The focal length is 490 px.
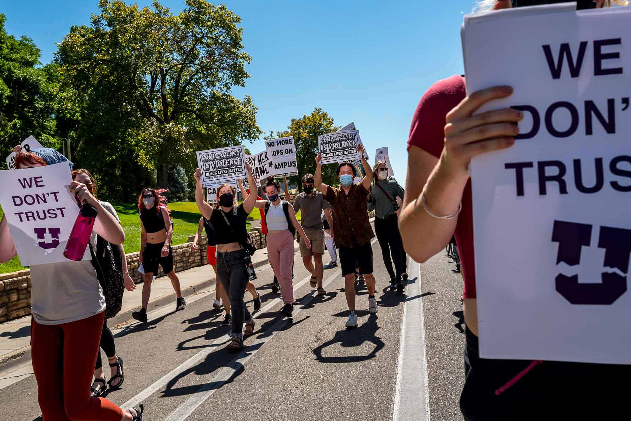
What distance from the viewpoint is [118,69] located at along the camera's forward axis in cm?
3127

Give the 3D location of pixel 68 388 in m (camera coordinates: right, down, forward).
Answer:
(-1.49, 1.07, 2.98)

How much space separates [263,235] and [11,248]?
16.3 meters

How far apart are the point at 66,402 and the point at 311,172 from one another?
201ft

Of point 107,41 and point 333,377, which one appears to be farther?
point 107,41

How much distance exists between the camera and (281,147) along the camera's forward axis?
11.2m

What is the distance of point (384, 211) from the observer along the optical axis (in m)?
8.84

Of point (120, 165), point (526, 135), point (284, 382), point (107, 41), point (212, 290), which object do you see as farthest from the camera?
point (120, 165)

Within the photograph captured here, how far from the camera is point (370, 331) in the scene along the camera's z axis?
6153 millimetres

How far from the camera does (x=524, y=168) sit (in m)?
1.07

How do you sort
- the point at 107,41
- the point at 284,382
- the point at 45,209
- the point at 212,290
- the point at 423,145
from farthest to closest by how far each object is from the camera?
the point at 107,41 > the point at 212,290 > the point at 284,382 > the point at 45,209 > the point at 423,145

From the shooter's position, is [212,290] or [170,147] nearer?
[212,290]

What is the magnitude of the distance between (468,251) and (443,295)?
7.04 metres

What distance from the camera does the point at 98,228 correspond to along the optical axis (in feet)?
11.0

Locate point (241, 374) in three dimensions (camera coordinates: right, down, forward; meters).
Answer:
(-0.75, 1.65, 4.95)

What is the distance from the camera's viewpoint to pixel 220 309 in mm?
8555

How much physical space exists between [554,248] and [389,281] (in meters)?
9.23

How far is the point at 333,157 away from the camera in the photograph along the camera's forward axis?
35.4 feet

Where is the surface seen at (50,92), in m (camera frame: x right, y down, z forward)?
(-20.86, -9.30, 38.93)

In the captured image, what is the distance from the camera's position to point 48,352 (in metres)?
3.05

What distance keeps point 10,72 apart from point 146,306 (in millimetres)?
37282

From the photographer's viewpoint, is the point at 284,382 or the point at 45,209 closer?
the point at 45,209

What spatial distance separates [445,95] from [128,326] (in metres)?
7.50
